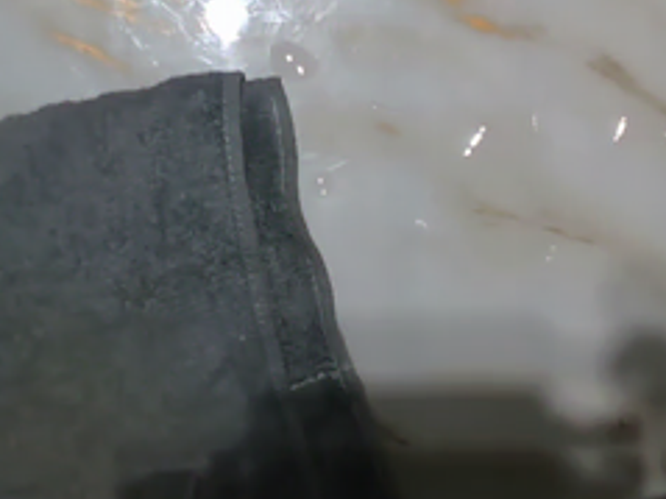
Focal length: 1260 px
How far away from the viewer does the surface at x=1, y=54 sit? 16.5 in
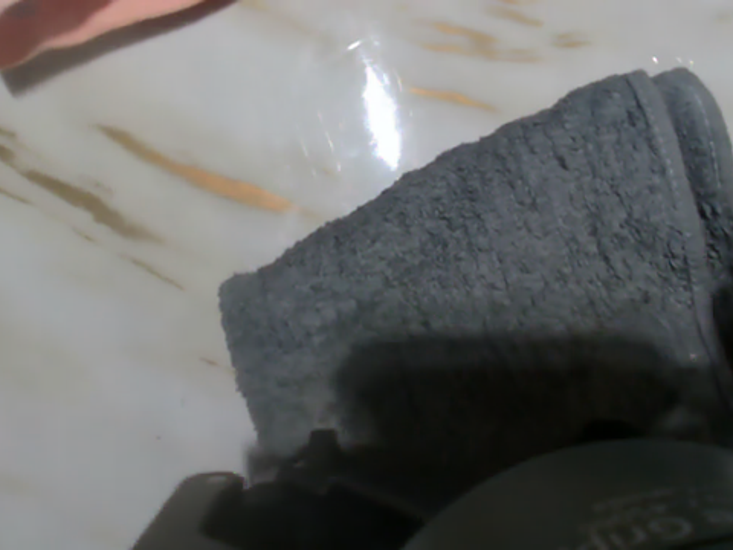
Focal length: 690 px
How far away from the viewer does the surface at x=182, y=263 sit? 9.2 in
